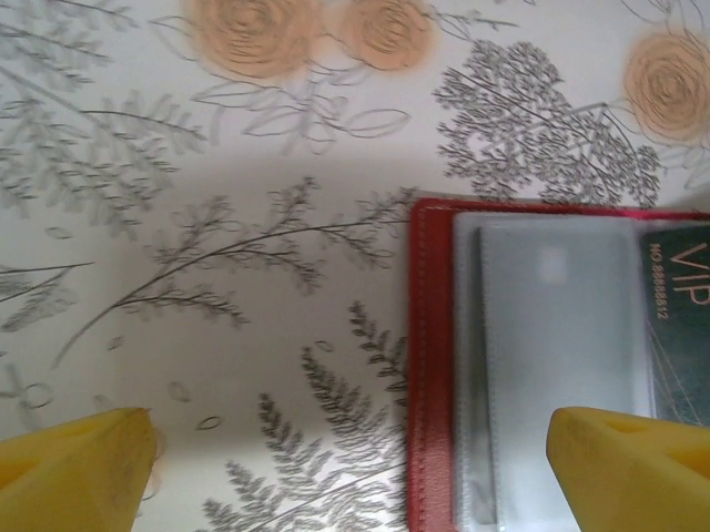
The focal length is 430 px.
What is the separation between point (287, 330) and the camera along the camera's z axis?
0.13 meters

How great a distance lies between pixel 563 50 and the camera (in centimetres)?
14.7

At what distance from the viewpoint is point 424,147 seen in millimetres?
137

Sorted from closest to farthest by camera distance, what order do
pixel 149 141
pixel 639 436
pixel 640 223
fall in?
pixel 639 436 → pixel 149 141 → pixel 640 223

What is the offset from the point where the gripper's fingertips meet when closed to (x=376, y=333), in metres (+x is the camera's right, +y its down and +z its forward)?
(0.004, -0.014, 0.038)

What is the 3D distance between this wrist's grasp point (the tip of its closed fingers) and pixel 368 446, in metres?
0.04

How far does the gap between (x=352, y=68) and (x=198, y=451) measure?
0.12 metres

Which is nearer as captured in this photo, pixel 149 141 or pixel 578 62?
pixel 149 141

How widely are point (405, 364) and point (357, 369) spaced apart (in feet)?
0.05

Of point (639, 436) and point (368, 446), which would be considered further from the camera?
point (368, 446)

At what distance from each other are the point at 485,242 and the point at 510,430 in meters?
0.06

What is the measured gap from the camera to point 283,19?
13.1 centimetres

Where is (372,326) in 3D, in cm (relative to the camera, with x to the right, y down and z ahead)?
(0.4, 1.8, 13.2)

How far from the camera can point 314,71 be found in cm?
13.2

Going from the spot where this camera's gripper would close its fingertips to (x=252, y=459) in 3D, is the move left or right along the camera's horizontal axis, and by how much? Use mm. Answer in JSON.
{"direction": "left", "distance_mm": 33}

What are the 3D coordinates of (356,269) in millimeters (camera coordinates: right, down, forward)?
(-1, 1, 132)

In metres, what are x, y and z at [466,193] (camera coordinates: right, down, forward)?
(0.035, -0.024, 0.139)

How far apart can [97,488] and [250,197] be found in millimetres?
80

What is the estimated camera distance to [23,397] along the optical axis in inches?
4.52

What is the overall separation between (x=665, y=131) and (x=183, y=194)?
0.17m

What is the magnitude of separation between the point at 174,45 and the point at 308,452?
0.13 meters

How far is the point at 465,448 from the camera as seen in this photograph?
0.437ft

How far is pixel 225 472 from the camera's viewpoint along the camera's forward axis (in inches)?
4.83

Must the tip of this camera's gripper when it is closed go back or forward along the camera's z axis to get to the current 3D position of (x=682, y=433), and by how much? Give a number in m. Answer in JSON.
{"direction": "back", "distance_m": 0.020}

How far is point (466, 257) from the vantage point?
13.5 cm

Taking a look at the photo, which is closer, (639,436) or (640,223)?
(639,436)

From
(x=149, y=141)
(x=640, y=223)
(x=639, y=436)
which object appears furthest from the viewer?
(x=640, y=223)
